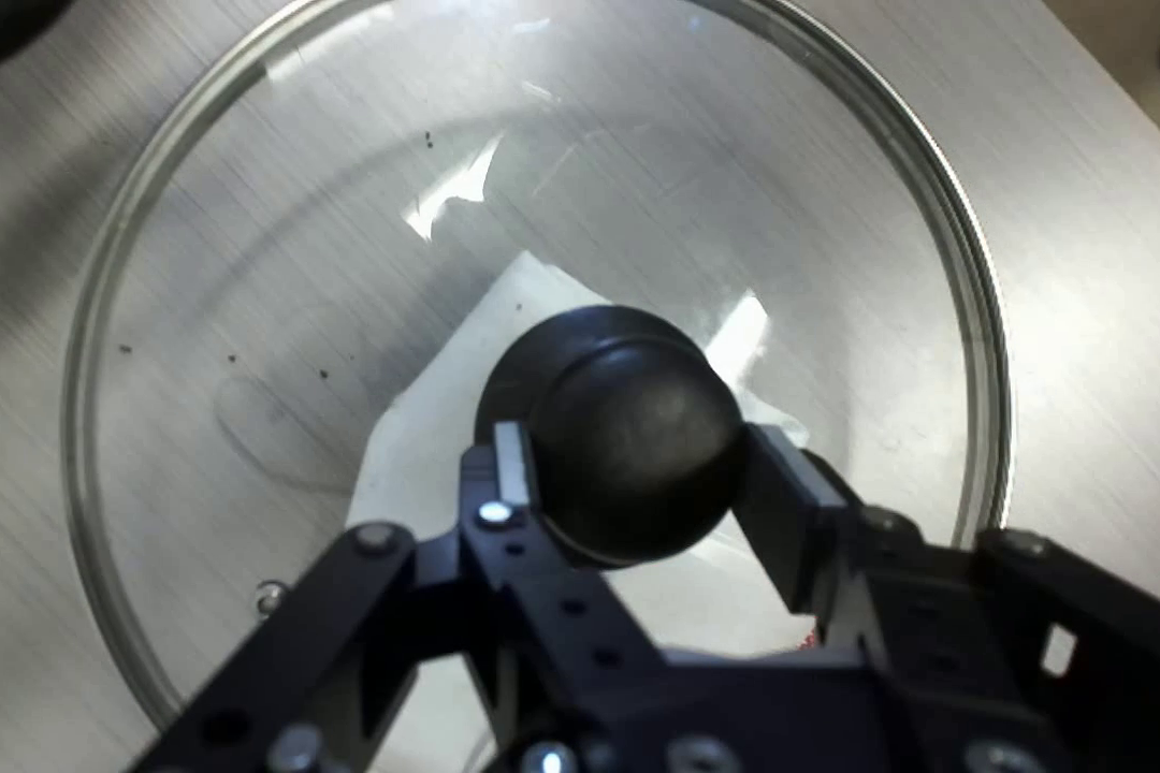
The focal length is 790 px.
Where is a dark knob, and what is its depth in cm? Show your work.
Location: (613, 390)
Endpoints: (535, 327), (702, 536)
Apparent size = sqrt((702 - 535)**2 + (536 - 327)**2) = 268 px
Actual size ~ 5.7 cm
Depth = focal length * actual size / apparent size = 790 * 5.7 / 268 = 16.8 cm
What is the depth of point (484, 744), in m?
0.26
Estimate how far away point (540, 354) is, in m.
0.17
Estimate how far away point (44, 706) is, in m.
0.25
